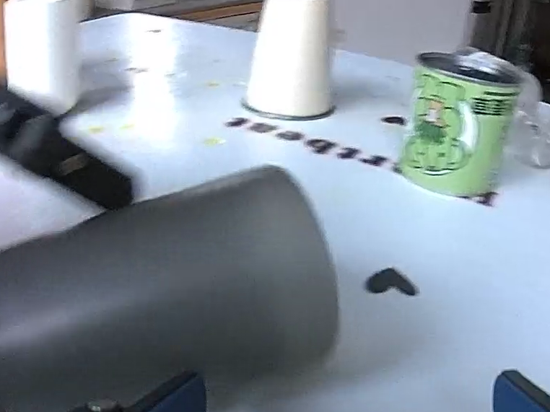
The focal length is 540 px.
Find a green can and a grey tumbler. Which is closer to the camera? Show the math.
Green can: at (465, 97), depth ≈ 31.7 cm
Grey tumbler: at (216, 277), depth ≈ 13.7 cm
Comparison: 13.7 < 31.7
Closer: grey tumbler
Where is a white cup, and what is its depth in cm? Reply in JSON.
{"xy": [289, 84], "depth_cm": 42.4}
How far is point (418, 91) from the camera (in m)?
0.338
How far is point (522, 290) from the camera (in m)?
0.269
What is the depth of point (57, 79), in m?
0.363
